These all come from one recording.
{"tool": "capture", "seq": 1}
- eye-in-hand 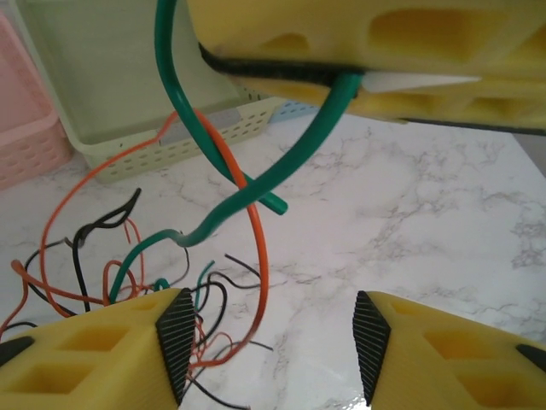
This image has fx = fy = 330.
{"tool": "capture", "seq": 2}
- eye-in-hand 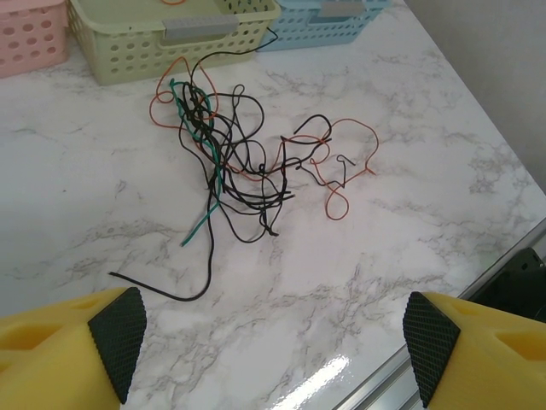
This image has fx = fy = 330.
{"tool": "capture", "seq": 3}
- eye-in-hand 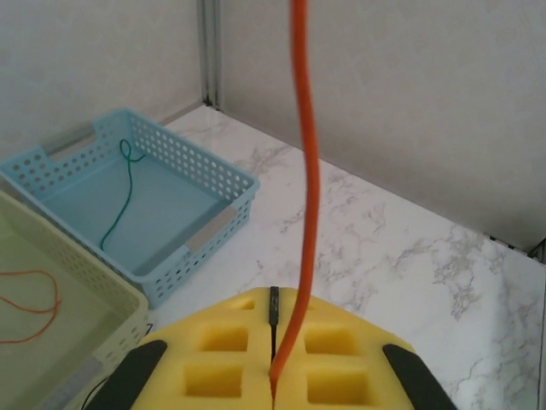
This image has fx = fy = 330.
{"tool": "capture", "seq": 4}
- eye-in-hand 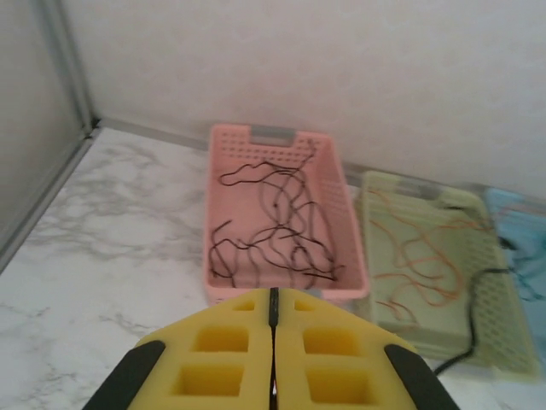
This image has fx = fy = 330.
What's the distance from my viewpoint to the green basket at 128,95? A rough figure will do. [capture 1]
Close to 38 cm.
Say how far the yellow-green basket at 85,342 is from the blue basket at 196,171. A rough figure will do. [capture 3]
Somewhere around 27 cm.
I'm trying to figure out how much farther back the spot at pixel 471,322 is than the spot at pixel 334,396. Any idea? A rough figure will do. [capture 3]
Looks like 37 cm.
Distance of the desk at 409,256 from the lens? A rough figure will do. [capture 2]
41 cm from the camera.
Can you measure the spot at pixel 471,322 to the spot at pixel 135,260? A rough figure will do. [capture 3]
~45 cm
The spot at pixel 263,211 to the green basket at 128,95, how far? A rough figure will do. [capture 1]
Somewhere around 21 cm.
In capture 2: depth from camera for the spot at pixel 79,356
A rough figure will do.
Depth: 7 cm.
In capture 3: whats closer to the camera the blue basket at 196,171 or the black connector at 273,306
The black connector is nearer the lens.
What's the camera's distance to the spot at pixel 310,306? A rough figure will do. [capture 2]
Approximately 34 cm.
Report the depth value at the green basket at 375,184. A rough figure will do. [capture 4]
I'd say 56 cm.
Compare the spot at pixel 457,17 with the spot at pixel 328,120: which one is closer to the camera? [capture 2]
the spot at pixel 328,120
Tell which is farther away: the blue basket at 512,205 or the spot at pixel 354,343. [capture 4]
The blue basket at 512,205, it's more distant.
